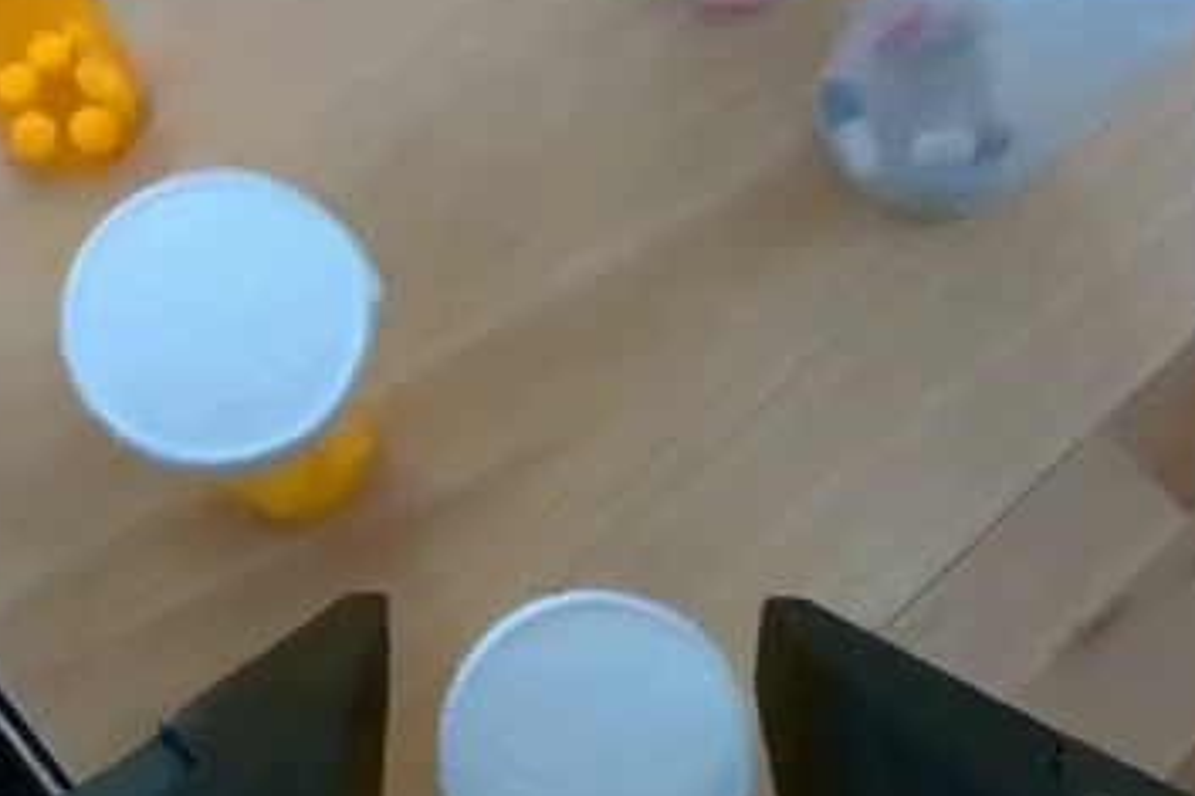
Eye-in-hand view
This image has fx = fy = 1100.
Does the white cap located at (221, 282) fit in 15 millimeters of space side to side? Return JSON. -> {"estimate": false}
